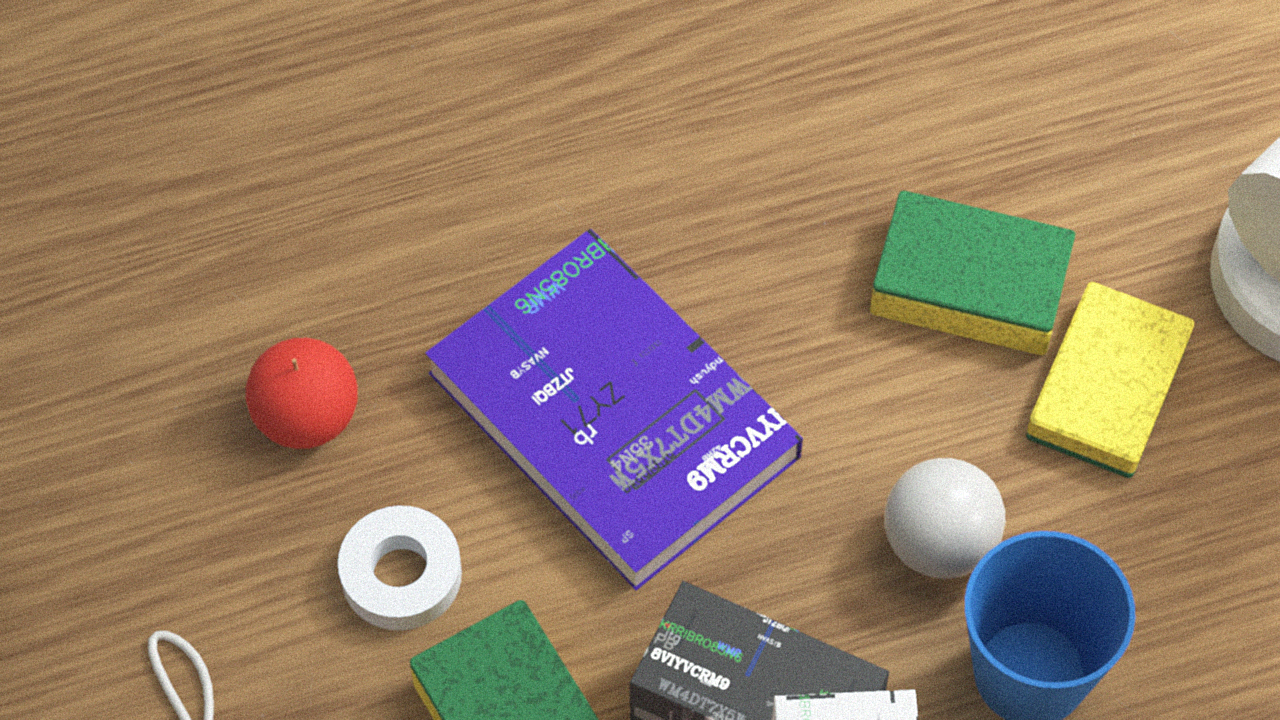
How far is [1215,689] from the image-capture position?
1637mm

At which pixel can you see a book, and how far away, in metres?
(614, 407), 1.692 metres

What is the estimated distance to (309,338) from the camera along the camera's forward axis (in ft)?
5.55

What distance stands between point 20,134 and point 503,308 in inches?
12.93

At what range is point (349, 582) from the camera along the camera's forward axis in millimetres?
1649

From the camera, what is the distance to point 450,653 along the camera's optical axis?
1.61m

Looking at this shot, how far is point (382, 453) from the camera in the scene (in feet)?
5.60

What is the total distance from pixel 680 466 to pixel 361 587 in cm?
19.1

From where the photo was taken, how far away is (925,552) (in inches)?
63.96

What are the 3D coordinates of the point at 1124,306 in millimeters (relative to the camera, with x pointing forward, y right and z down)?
(1722, 280, -31)

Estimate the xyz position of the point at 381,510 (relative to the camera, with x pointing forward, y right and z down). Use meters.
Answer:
(1.669, -0.145, 0.084)

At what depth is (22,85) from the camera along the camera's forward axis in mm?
1826

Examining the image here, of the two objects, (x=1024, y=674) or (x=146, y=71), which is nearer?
(x=1024, y=674)

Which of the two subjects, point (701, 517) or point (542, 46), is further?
point (542, 46)

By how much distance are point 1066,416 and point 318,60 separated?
1.678 ft

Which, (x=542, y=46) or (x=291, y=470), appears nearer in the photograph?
(x=291, y=470)

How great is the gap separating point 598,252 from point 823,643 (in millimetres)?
295

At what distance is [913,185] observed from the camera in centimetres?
179.0
